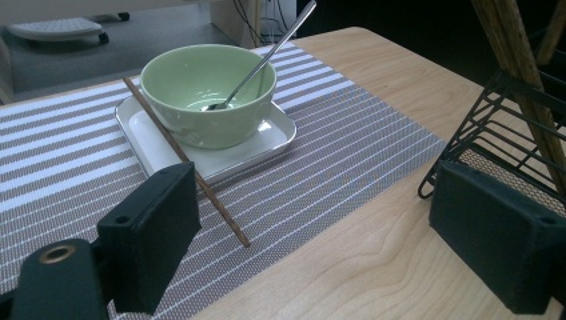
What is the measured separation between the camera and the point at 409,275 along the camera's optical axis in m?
0.22

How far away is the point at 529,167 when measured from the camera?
0.30 metres

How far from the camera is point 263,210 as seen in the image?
0.25 metres

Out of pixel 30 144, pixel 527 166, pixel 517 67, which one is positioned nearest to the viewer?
pixel 517 67

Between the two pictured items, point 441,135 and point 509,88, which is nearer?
point 509,88

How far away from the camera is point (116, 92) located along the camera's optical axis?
34.3 cm

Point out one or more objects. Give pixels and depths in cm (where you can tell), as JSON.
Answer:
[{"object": "white square plate", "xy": [220, 156], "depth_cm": 28.2}, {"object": "wire basket", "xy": [495, 120]}, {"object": "metal spoon", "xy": [267, 56], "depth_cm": 29.3}]

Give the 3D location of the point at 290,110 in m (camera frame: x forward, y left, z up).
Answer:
(0.351, -0.008, 0.061)

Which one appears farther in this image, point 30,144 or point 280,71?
point 280,71

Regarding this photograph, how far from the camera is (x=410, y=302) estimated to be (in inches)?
8.01

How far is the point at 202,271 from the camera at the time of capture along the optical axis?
205mm

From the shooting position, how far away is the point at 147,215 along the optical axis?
65mm

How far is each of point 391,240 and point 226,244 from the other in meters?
0.13

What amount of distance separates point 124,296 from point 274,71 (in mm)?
243

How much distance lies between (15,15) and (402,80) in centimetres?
133.7

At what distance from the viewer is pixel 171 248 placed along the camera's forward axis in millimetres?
76

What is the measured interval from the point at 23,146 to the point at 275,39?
170.0cm

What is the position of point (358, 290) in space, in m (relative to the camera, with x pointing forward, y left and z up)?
(0.206, -0.054, -0.093)
